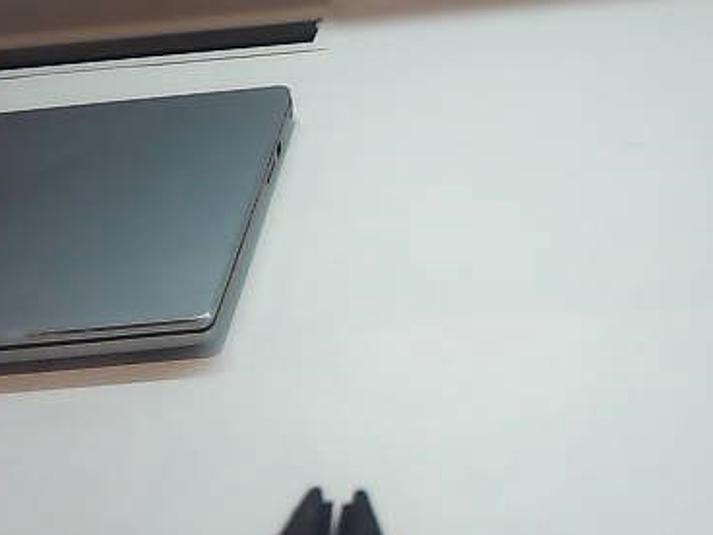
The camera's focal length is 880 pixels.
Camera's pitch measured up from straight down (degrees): 55
